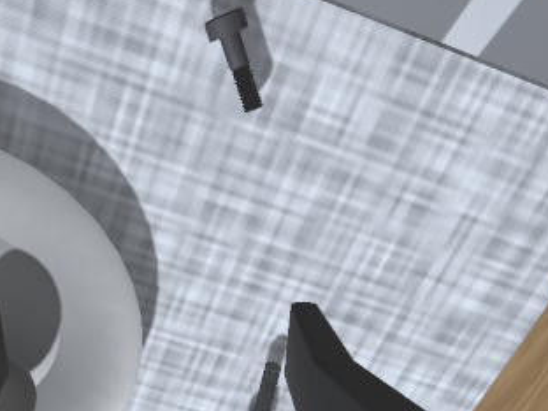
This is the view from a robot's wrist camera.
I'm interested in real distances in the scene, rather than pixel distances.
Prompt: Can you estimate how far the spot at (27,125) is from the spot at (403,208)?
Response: 16.4 cm

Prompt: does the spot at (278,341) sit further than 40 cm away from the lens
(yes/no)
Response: No

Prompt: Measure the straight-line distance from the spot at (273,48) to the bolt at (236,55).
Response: 1.9 cm

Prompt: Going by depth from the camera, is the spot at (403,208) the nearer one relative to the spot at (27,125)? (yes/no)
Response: No

